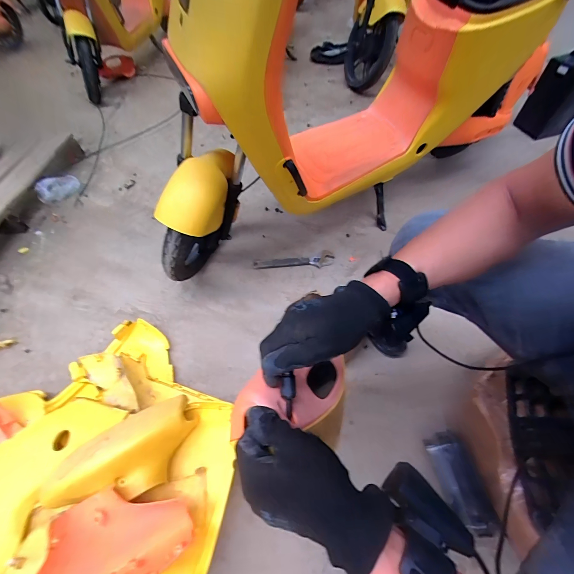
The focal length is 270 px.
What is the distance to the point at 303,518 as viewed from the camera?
20.4cm

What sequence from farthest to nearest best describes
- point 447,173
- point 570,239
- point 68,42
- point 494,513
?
point 68,42
point 447,173
point 494,513
point 570,239

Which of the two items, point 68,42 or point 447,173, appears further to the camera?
point 68,42

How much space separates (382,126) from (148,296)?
0.979m

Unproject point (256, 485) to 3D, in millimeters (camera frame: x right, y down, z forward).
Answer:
(-25, 164, 225)

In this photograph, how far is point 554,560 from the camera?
0.268 meters

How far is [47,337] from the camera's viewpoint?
3.050 ft

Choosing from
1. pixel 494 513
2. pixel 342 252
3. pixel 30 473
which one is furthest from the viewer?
pixel 342 252

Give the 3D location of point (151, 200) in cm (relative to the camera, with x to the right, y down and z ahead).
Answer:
(-64.6, -41.1, 129.9)

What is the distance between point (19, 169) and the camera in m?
1.281

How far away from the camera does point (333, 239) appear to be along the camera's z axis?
1.051 meters

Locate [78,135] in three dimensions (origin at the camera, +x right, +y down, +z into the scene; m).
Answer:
(-1.406, -1.023, 1.845)

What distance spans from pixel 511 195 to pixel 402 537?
1.115ft

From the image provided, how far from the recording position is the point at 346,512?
21.1cm

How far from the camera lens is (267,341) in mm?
298

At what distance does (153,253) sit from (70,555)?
873 millimetres

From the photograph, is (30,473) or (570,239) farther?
(30,473)

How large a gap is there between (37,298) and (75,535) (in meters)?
0.863

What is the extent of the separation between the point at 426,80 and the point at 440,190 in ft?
1.636

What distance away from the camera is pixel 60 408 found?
69.0 cm

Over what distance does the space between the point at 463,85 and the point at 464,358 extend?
0.728 metres

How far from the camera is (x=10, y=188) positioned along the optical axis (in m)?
1.230

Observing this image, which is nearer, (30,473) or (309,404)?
(309,404)
